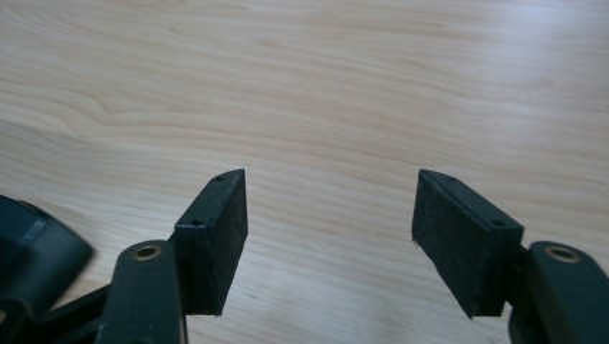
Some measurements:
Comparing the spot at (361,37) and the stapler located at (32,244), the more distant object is the spot at (361,37).
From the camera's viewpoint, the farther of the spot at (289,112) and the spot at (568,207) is the spot at (289,112).
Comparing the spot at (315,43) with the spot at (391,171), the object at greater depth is the spot at (315,43).
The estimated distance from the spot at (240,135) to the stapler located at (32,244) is 4.5 in.
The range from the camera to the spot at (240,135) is 7.7 in.
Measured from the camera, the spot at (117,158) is 7.5 in away.
